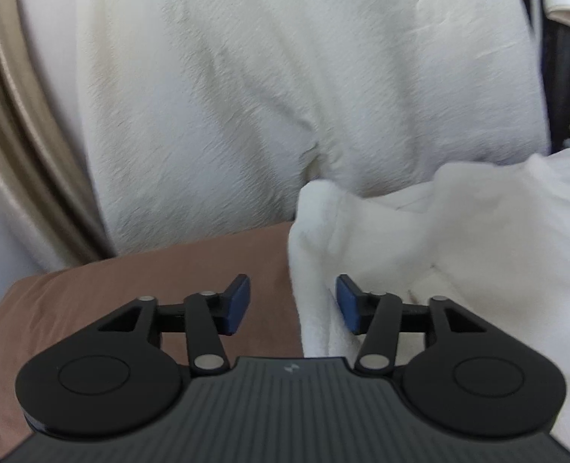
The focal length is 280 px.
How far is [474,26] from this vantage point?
24.2cm

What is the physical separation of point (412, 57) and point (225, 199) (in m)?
0.329

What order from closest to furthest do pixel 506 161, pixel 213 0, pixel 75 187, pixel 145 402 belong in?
1. pixel 145 402
2. pixel 213 0
3. pixel 506 161
4. pixel 75 187

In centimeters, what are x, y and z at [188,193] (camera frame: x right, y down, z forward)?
(-14.5, -5.7, 40.4)

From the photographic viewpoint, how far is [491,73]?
0.275 metres

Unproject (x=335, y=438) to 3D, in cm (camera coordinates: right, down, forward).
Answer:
(0.9, 3.8, 4.1)

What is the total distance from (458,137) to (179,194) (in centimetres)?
42.2

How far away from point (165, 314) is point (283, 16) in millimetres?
313

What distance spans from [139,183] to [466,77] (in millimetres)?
514

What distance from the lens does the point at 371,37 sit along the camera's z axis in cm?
25.8

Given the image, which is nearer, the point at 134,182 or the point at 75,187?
the point at 134,182

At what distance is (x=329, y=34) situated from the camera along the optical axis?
0.832ft

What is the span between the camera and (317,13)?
240 mm

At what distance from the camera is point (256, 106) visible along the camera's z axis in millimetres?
323

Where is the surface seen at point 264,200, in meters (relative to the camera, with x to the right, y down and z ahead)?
(-0.030, -0.044, 0.406)

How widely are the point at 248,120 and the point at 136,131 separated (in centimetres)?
17.1

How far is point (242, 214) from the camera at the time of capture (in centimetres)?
42.0

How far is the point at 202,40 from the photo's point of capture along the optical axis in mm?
271

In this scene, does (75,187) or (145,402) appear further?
(75,187)

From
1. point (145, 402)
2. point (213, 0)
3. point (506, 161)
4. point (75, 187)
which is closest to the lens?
point (145, 402)

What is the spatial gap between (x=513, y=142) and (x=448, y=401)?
1.502 feet

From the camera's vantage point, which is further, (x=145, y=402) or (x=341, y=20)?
(x=341, y=20)

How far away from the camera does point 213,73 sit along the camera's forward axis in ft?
0.979
